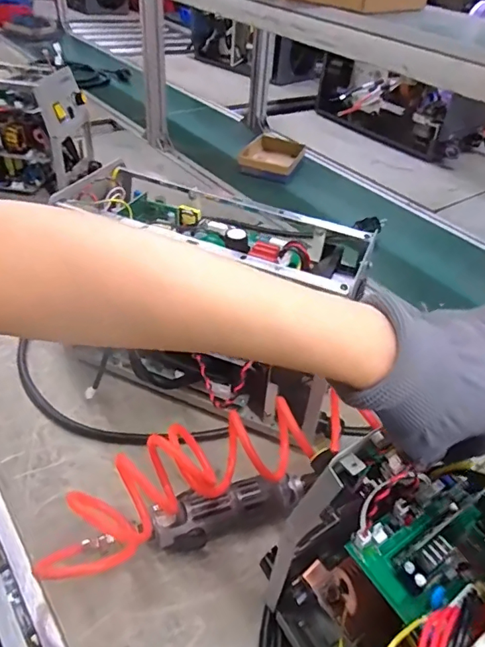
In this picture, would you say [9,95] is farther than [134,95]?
No

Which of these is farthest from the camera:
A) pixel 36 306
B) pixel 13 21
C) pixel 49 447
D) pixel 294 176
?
pixel 13 21

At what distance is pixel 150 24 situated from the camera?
1.098 meters

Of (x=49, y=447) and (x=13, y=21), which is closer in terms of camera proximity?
(x=49, y=447)

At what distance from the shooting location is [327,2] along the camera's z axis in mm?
689

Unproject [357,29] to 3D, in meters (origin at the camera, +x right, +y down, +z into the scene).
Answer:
(0.180, -0.460, 0.693)

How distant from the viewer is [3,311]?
0.714ft

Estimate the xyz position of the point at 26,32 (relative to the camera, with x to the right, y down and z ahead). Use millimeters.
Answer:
(-975, -1323, 2109)

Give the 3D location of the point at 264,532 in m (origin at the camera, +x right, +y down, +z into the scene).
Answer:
(0.023, 0.212, 0.487)

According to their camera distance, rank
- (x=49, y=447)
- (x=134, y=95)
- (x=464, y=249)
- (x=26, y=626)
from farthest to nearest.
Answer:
(x=134, y=95) → (x=464, y=249) → (x=49, y=447) → (x=26, y=626)

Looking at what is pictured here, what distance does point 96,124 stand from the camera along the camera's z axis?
1308mm

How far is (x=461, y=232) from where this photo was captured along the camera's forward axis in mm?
987

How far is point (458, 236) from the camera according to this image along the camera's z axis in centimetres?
96.6

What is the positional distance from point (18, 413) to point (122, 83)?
1.491 metres

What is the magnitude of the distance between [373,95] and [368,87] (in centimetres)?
3.8

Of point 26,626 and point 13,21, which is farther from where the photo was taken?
point 13,21

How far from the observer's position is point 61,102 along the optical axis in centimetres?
86.5

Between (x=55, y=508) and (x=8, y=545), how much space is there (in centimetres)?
4.9

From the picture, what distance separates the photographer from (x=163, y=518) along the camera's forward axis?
0.459 metres

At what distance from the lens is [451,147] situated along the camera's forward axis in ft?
4.145

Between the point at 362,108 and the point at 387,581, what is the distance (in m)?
1.406

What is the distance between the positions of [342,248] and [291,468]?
251mm

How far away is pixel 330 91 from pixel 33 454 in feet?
4.762
